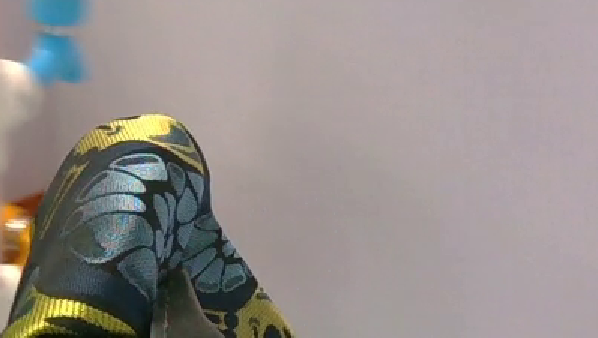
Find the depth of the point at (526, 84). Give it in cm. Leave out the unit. 40.1
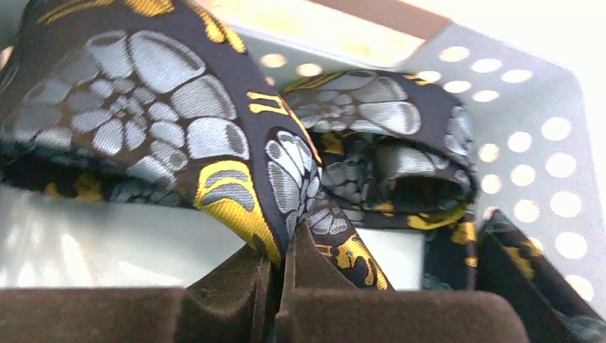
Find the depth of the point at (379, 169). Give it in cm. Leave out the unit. 17.7
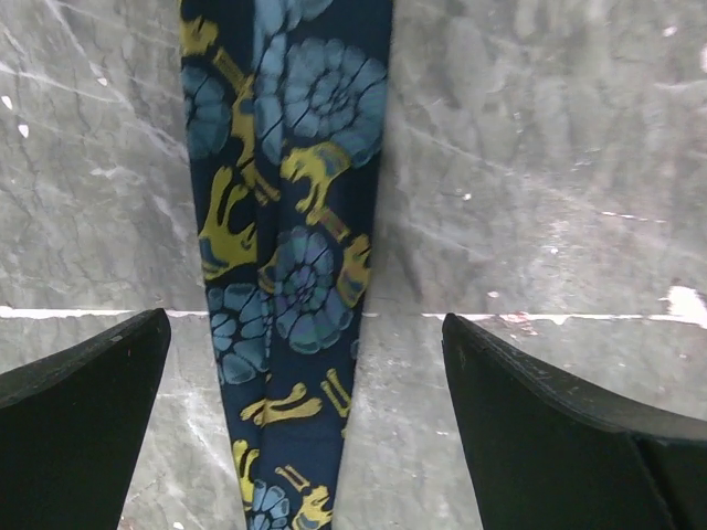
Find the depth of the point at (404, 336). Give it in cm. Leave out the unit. 17.8
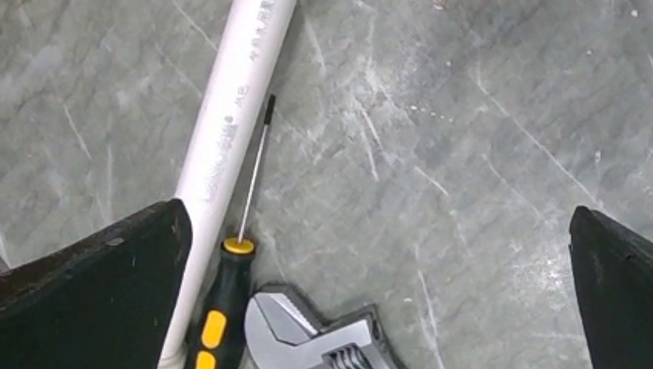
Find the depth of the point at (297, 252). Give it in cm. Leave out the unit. 34.2
